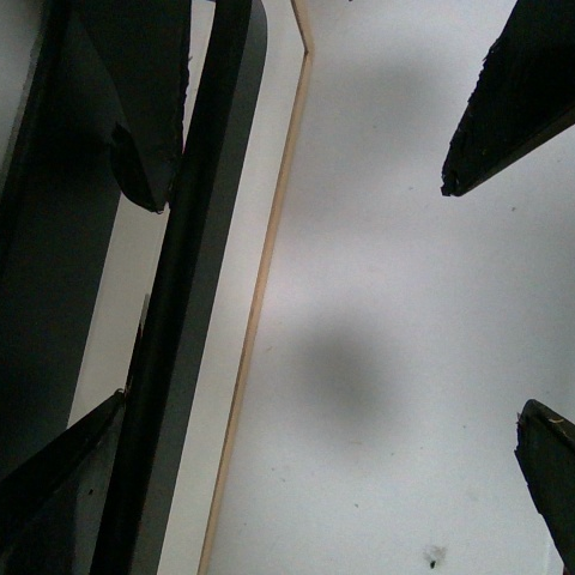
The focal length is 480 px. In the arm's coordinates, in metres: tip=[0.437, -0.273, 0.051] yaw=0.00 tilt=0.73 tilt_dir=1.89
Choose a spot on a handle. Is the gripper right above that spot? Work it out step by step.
Handle: at (181, 300)
Where the gripper would land: (368, 384)
Error right in the image ~ -0.021 m
Error up in the image ~ 0.017 m
Image right, in the arm's axes = (cos(yaw), sin(yaw)) = (cos(0.00), sin(0.00)) = (1.000, 0.000)
Image up, in the arm's axes = (-sin(yaw), cos(yaw)) = (0.000, 1.000)
Move = error right * image right + error up * image up = -0.021 * (1.000, 0.000) + 0.017 * (0.000, 1.000) = (-0.021, 0.017) m
Goal = tip + move = (0.437, -0.273) + (-0.021, 0.017) = (0.416, -0.256) m
Length of the move = sqrt((-0.021)**2 + 0.017**2) = 0.027 m
Lined up (within 0.02 m)? 0.027 >= 0.02, so no
